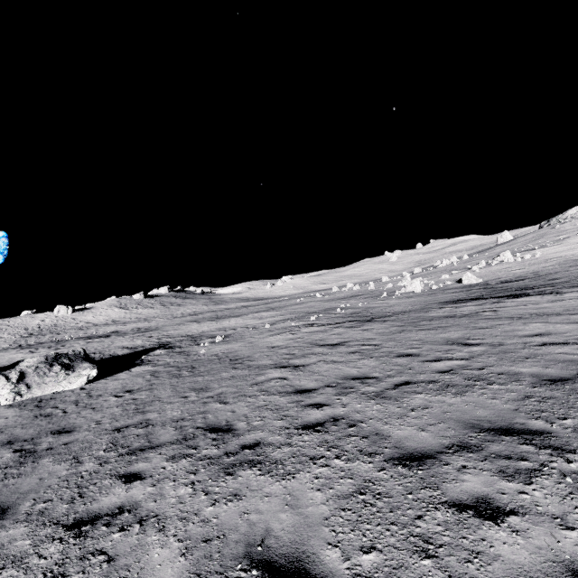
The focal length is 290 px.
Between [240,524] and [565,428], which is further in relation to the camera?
[565,428]

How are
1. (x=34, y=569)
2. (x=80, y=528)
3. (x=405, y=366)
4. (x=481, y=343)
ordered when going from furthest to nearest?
(x=481, y=343) > (x=405, y=366) > (x=80, y=528) > (x=34, y=569)

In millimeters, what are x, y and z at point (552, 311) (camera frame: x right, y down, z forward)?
(11266, 947, 12367)

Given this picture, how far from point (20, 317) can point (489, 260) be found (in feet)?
319

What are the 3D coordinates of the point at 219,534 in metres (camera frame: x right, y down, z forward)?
(-0.92, 3.22, 3.79)

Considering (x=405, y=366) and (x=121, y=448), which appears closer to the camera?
(x=121, y=448)

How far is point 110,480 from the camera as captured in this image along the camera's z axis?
562 cm

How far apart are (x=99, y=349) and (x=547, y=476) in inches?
1303

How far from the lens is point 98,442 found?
7.62 metres

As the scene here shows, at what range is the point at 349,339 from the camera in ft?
46.6

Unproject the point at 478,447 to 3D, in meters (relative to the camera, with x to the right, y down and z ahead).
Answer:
(2.95, 2.47, 4.50)

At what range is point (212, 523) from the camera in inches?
157

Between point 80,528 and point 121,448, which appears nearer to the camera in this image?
point 80,528

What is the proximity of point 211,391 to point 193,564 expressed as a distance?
22.5 ft

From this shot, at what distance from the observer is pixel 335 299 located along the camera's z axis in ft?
136

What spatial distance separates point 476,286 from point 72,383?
1235 inches

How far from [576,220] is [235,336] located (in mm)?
68001

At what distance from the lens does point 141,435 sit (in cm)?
746

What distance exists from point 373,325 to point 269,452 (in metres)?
12.4

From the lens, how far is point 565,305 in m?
12.9

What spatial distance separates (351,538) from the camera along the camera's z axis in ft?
11.0

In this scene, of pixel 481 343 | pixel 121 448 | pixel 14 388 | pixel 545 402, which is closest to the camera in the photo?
pixel 545 402

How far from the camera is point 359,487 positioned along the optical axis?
4137 millimetres
